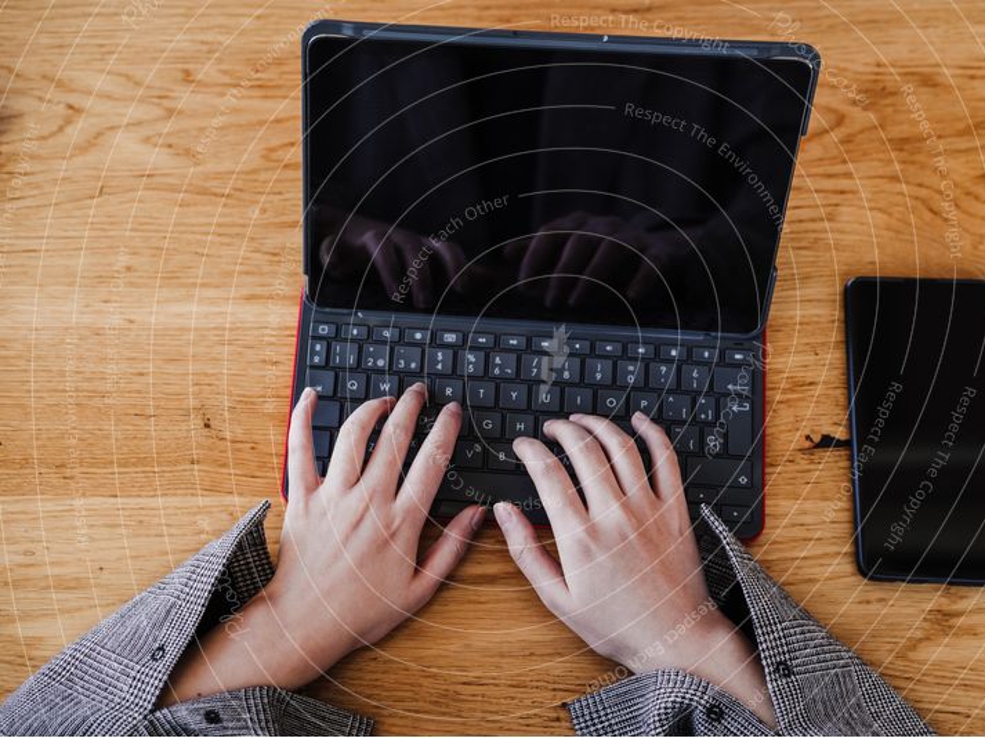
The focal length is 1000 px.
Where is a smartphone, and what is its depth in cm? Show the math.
Position in the image: (930, 431)
Opposite edges: (913, 279), (944, 581)
Size in the image = √((944 - 913)² + (581 - 279)²) = 304 px
Physical size ≈ 16.2 cm
Distance from the camera = focal length · physical size / size in the image = 1000 · 16.2 / 304 = 53.3 cm
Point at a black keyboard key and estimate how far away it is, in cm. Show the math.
Position in the image: (719, 471)
Opposite edges: (687, 469), (750, 476)
Size in the image = √((750 - 687)² + (476 - 469)²) = 63 px
Physical size ≈ 3.4 cm
Distance from the camera = focal length · physical size / size in the image = 1000 · 3.4 / 63 = 54.0 cm
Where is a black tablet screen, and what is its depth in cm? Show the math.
Position in the image: (549, 181)
Opposite edges: (308, 173), (789, 185)
Size in the image = √((789 - 308)² + (185 - 173)²) = 481 px
Physical size ≈ 24.2 cm
Distance from the camera = focal length · physical size / size in the image = 1000 · 24.2 / 481 = 50.3 cm
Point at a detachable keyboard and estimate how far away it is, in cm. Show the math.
Position in the image: (544, 394)
Opposite edges: (300, 373), (760, 431)
Size in the image = √((760 - 300)² + (431 - 373)²) = 464 px
Physical size ≈ 24.8 cm
Distance from the camera = focal length · physical size / size in the image = 1000 · 24.8 / 464 = 53.4 cm
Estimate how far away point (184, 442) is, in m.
0.534
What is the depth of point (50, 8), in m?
0.580
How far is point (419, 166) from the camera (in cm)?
50.1
